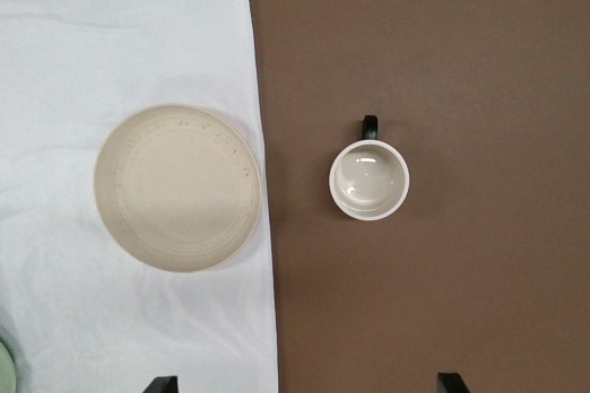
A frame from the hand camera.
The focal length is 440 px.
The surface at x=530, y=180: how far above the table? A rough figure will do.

0 mm

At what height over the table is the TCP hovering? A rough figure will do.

459 mm

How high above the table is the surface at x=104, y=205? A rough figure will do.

25 mm

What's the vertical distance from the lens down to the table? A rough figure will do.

609 mm

